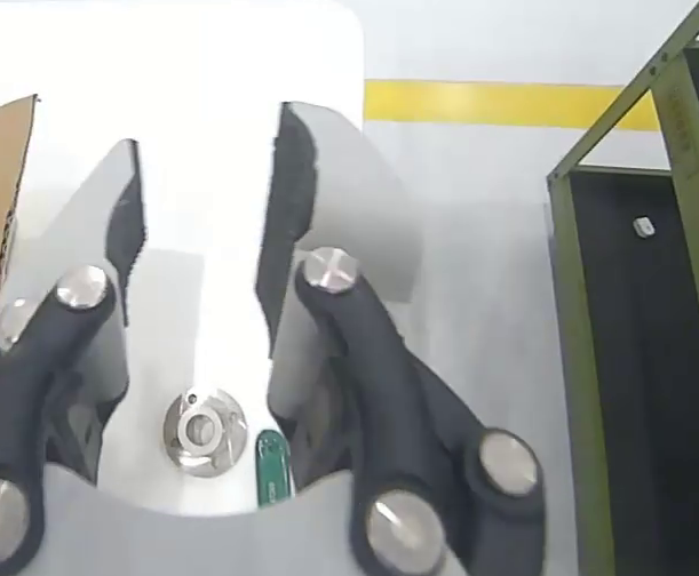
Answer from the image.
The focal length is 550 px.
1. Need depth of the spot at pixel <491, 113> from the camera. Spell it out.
one thousand one hundred sixty-six millimetres
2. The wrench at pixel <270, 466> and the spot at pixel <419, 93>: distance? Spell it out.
nine hundred sixty-six millimetres
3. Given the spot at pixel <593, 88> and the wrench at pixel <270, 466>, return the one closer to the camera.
the wrench at pixel <270, 466>
